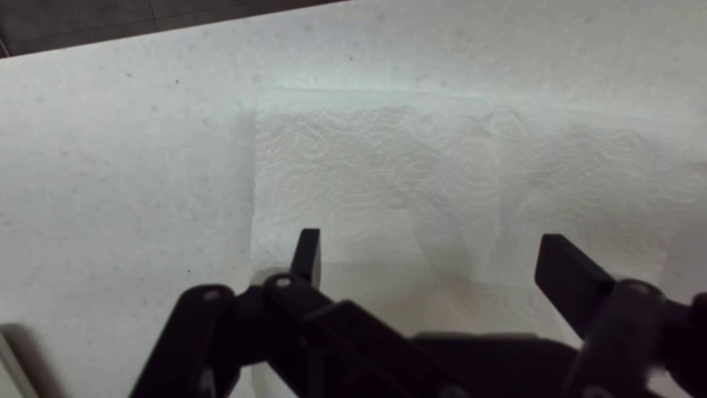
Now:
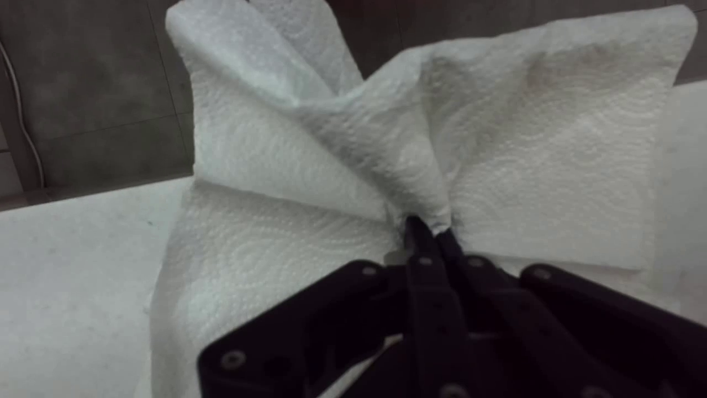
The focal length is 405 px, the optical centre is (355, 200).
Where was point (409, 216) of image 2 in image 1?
moved
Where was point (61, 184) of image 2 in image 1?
hidden
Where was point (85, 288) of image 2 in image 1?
[73, 135]
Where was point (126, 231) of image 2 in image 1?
[108, 83]
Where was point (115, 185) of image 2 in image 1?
hidden
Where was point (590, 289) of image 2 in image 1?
on the gripper
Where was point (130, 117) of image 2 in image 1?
[106, 20]
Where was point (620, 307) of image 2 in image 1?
on the gripper
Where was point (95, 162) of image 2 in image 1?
hidden
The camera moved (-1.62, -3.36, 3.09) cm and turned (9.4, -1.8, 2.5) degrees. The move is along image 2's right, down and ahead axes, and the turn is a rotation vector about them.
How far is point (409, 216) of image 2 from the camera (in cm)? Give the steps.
Match in image 1: it moved, so can't triangulate
Estimated depth ≈ 16.1 cm
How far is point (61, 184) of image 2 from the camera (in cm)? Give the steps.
Match in image 1: hidden, so can't triangulate
Estimated depth ≈ 112.8 cm
